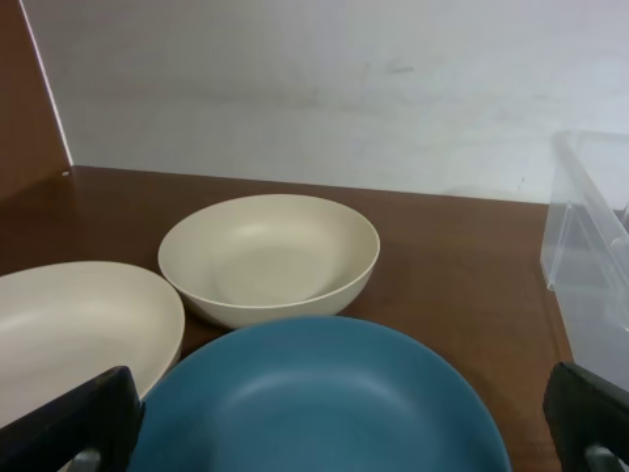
Q: Along the tool's pointing axis, how far past the tip is the white bowl at pixel <269, 257>?
A: 33 cm
B: 63 cm
C: 17 cm
A: A
Q: Would a 7 cm advance of the TCP along its approach vector fall short of the blue bowl at pixel <312, 393>?
A: No
B: Yes
A: B
Q: Estimate the sideways and vertical offset of the blue bowl at pixel <312, 393> from the gripper's line of sight.
A: right by 2 cm and down by 15 cm
B: right by 2 cm and up by 15 cm
C: left by 2 cm and down by 15 cm
D: left by 2 cm and up by 15 cm
A: C
Q: How far do I need to slide sideways to line up with the white bowl at pixel <269, 257>?
A: left by 8 cm
B: right by 8 cm
A: A
